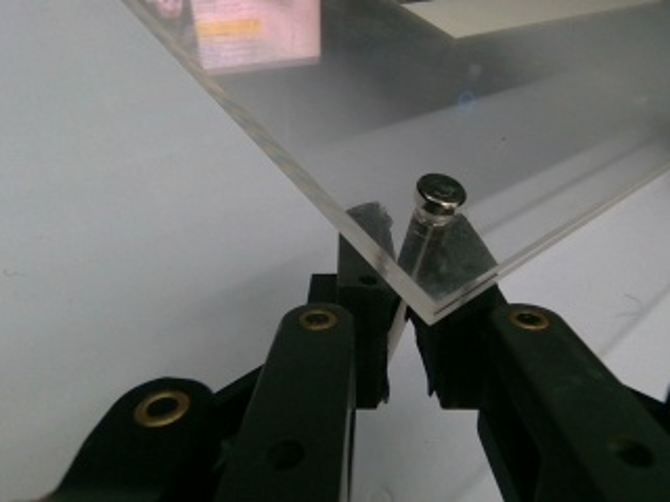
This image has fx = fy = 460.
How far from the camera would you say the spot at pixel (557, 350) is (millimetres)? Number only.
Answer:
65
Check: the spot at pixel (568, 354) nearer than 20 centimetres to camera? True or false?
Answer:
true
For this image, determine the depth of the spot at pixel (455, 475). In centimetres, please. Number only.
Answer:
11.4
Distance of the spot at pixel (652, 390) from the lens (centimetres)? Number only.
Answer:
14.2
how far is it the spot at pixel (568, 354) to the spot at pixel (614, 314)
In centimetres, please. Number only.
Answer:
11.4
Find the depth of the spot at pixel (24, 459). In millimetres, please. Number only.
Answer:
98
